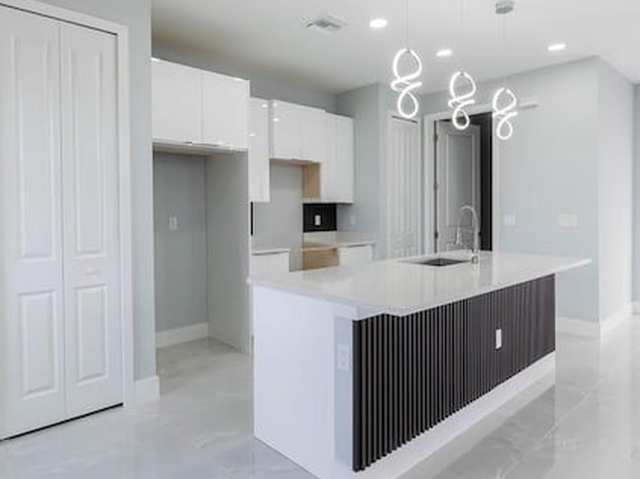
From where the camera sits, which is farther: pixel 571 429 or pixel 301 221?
pixel 301 221

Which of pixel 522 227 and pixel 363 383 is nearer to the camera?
pixel 363 383

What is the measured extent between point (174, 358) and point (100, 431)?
129cm

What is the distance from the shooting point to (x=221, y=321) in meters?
4.40

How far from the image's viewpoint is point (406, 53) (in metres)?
2.53

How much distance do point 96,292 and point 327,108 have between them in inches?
145

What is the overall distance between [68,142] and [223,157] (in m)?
1.68

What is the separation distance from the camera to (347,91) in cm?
548

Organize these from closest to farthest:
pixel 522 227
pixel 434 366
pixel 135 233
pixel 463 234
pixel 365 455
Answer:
pixel 365 455 → pixel 434 366 → pixel 135 233 → pixel 522 227 → pixel 463 234

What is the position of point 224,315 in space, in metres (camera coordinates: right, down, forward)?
(-0.91, 0.71, 4.36)

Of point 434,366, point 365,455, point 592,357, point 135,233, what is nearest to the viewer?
point 365,455

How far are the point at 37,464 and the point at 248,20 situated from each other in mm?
3132

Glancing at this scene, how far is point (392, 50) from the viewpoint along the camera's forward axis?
4144 mm

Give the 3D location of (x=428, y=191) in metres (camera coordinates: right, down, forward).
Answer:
(1.35, -0.62, 5.77)

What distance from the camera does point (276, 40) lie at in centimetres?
380

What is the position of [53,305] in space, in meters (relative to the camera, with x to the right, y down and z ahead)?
(-1.55, 0.38, 2.61)

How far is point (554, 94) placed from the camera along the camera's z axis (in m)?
4.70

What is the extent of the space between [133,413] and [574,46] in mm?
4627

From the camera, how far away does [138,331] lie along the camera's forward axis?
301 cm

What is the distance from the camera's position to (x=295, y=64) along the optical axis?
443 cm

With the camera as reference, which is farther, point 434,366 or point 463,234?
point 463,234

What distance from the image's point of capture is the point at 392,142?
17.4 ft

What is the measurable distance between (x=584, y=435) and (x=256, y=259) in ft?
8.86
